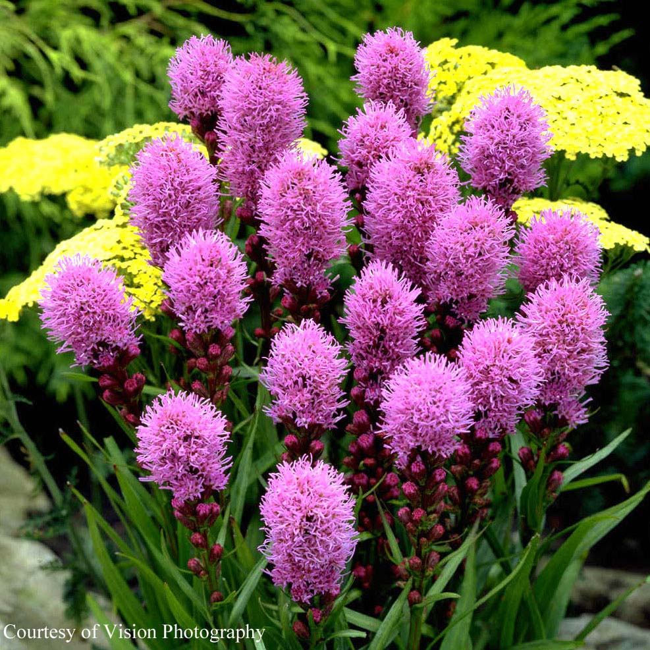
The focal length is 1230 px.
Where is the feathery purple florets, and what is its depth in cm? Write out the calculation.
Position in the image: (258, 119)
Edge pixels: (240, 195), (271, 56)
Apparent size = √((271 − 240)² + (195 − 56)²) = 142 px
Real size ≈ 8.0 cm
Distance = focal length × real size ÷ apparent size = 1230 × 8.0 ÷ 142 = 69.3 cm
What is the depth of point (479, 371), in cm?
62.4
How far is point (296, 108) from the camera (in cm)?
68.7
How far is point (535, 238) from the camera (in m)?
0.678
